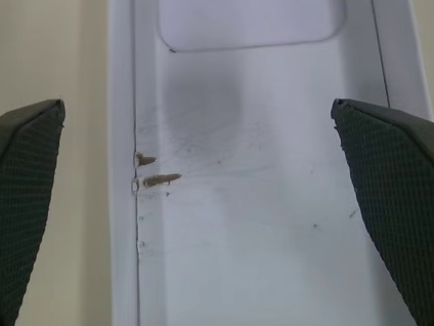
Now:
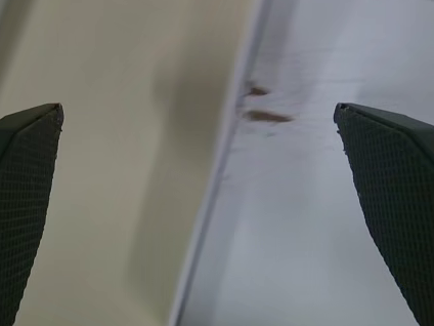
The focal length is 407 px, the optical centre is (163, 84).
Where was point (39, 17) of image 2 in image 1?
out of view
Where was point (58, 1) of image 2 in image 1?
out of view
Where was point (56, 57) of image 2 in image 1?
out of view
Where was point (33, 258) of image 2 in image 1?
on the gripper
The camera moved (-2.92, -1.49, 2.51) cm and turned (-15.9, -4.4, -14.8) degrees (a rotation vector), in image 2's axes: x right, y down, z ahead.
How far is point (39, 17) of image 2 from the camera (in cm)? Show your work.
Match in image 1: out of view, so can't triangulate
Depth ≈ 13.6 cm
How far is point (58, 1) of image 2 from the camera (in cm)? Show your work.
Match in image 1: out of view, so can't triangulate
Depth ≈ 13.5 cm
